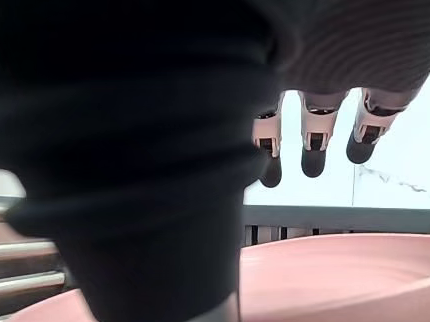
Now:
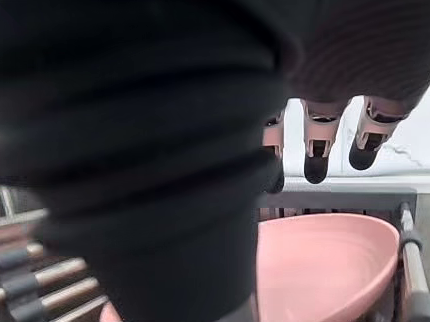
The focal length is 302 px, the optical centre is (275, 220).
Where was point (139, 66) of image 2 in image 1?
on the gripper
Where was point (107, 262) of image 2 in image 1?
on the gripper
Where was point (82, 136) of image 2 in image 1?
on the gripper
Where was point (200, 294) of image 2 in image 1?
on the gripper
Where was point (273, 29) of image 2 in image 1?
on the gripper
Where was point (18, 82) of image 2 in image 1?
on the gripper
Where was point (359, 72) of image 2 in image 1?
on the gripper
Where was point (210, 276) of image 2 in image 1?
on the gripper
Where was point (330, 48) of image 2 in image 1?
on the gripper
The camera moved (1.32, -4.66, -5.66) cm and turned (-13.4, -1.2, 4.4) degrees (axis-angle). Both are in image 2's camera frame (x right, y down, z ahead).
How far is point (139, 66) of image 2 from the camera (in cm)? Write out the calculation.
Same point in image 1: it moves with the camera, so can't triangulate
Depth ≈ 4.5 cm
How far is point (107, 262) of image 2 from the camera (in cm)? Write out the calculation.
Same point in image 1: it moves with the camera, so can't triangulate
Depth ≈ 5.6 cm
